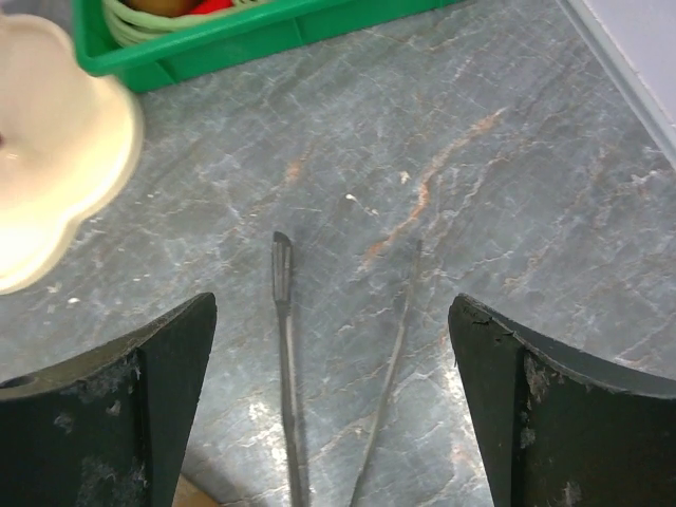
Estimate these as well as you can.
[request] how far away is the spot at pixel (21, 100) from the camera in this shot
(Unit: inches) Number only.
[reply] 16.3
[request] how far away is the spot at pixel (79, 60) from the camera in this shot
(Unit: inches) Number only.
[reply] 13.4
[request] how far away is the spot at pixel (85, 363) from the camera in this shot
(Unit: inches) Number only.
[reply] 3.4
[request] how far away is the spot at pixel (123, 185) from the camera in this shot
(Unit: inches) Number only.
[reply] 15.1
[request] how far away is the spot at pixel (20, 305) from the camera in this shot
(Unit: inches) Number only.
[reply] 15.0
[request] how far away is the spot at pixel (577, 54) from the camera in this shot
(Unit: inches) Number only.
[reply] 13.5
